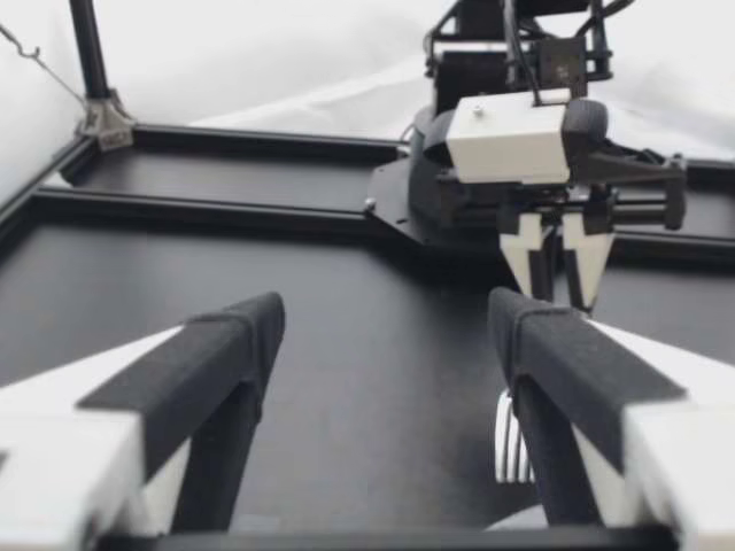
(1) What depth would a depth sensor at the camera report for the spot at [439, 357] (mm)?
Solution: 528
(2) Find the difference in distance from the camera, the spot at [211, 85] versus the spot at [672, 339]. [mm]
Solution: 368
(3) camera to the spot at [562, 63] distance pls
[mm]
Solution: 419
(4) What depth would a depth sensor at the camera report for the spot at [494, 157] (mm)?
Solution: 398
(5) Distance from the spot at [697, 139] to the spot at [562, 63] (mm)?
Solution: 514
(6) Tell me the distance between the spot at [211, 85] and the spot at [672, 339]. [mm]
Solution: 637
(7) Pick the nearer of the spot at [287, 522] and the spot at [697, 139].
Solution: spot at [287, 522]
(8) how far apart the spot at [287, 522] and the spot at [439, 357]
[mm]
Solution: 170
